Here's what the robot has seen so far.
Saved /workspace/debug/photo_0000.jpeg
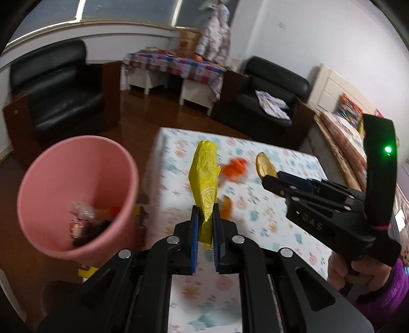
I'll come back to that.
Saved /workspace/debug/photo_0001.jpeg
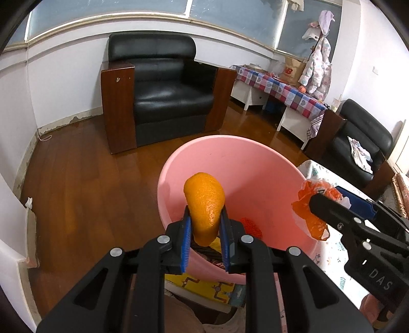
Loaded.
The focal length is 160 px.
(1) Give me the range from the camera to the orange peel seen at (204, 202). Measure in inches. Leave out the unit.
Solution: 4.2
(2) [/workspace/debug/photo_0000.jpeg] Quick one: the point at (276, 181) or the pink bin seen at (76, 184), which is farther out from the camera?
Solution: pink bin seen at (76, 184)
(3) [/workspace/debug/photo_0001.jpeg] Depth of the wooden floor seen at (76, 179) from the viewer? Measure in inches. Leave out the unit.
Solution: 27.7
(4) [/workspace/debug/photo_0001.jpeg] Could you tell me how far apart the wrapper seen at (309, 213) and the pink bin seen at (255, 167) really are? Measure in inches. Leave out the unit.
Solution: 7.1
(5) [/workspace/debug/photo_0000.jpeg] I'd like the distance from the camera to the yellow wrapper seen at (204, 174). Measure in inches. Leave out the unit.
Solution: 5.1
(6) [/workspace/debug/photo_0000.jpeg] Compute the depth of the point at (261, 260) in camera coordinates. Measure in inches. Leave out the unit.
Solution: 2.4
